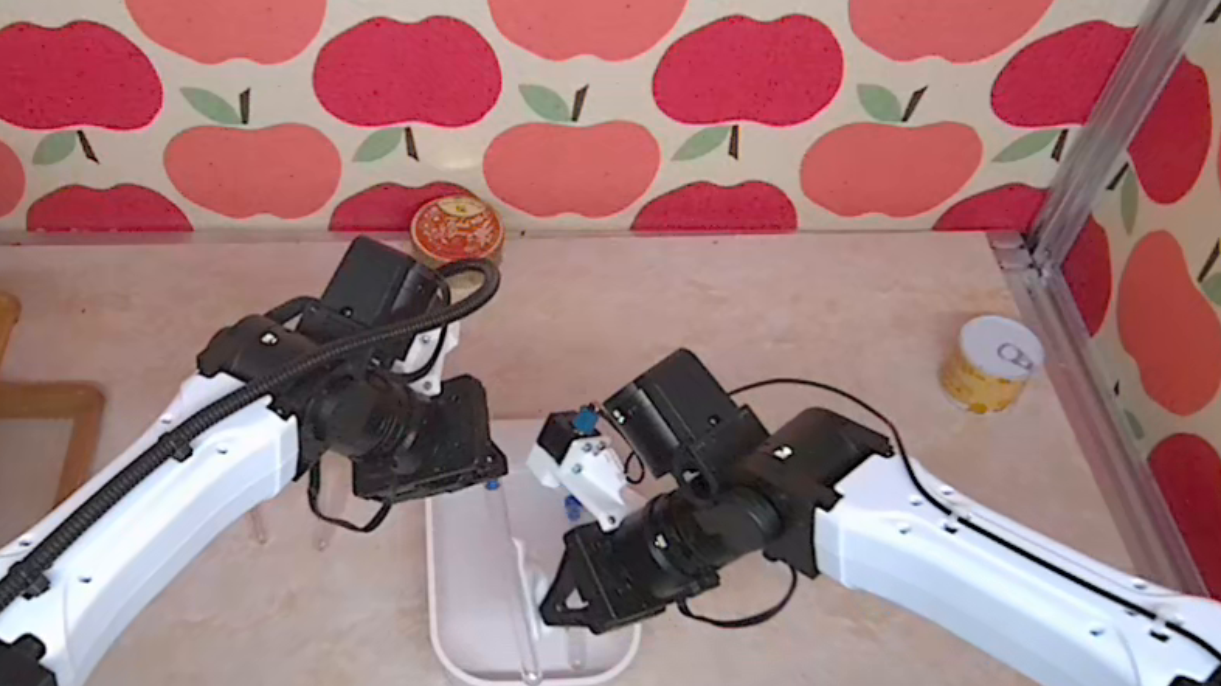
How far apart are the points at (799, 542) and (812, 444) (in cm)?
5.4
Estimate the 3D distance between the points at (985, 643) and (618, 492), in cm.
26.7
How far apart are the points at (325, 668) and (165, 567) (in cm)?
43.0
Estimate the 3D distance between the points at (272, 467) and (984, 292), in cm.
89.8
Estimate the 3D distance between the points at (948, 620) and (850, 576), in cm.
5.2
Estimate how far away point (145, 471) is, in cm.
53.0
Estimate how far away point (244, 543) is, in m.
0.995
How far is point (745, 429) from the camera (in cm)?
66.8
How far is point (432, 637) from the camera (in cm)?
87.1
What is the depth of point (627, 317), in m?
1.164
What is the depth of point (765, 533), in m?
0.600
